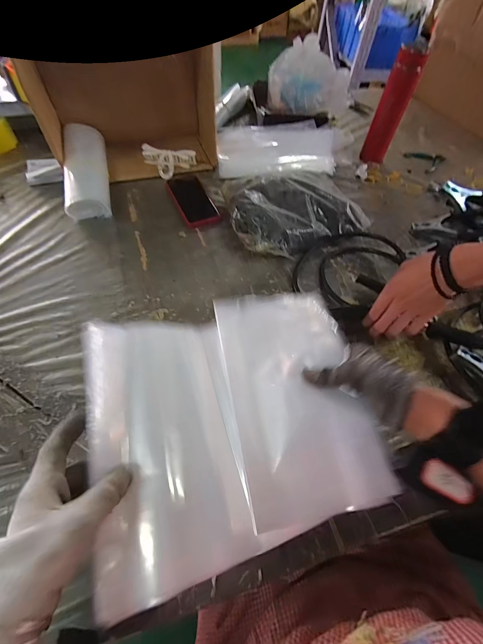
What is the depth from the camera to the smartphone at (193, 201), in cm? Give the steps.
Opposite edges: (180, 176), (206, 225)
Real size parallel to the image plane: about 12.6 cm
Apparent size = sqrt((206 - 180)^2 + (225 - 176)^2) = 55 px
Focal length: about 290 px
Depth = focal length * real size / apparent size = 290 * 12.6 / 55 = 66.4 cm
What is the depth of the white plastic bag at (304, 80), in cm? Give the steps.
Opposite edges: (310, 33), (310, 115)
Real size parallel to the image plane: about 22.5 cm
Apparent size = 115 - 33 = 82 px
Depth = focal length * real size / apparent size = 290 * 22.5 / 82 = 79.6 cm
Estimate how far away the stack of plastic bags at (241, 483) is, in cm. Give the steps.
Opposite edges: (319, 297), (100, 626)
Real size parallel to the image plane: about 44.7 cm
Apparent size = sqrt((319 - 100)^2 + (626 - 297)^2) = 395 px
Depth = focal length * real size / apparent size = 290 * 44.7 / 395 = 32.8 cm
